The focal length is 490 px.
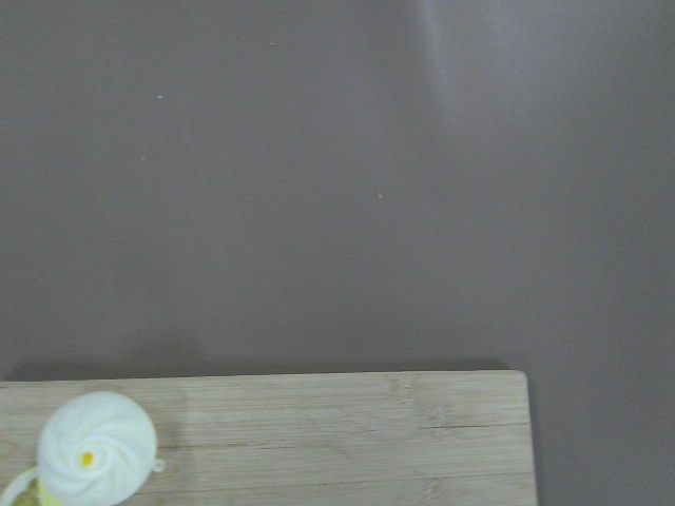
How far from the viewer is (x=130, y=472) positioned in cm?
25.7

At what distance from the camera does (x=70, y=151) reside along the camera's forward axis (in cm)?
31.3

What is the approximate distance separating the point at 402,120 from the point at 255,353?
19.3 centimetres

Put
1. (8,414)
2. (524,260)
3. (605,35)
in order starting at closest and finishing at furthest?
(8,414) → (524,260) → (605,35)

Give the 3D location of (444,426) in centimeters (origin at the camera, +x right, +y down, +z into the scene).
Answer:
(6.9, 11.1, 31.9)

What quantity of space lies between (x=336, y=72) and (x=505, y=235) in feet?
0.556

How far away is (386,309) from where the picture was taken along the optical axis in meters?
0.335

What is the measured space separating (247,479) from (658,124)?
1.327 ft

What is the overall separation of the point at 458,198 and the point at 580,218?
97mm

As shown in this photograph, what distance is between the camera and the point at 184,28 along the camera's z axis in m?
0.338

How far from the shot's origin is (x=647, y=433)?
350 millimetres

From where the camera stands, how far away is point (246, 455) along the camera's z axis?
295 millimetres

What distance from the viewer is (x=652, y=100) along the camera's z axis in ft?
1.294

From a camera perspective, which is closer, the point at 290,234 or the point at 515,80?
the point at 290,234

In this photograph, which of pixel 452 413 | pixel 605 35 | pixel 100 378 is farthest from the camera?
pixel 605 35

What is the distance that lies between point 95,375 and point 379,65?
28.3 centimetres

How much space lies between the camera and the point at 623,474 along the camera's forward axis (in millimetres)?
343

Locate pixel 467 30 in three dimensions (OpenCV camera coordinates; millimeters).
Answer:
(99, -173, 375)

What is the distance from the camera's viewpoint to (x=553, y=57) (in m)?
0.385

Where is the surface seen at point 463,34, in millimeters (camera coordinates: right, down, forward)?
(96, -169, 374)

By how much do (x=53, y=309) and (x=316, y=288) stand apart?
162 millimetres

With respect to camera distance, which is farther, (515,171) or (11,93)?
(515,171)
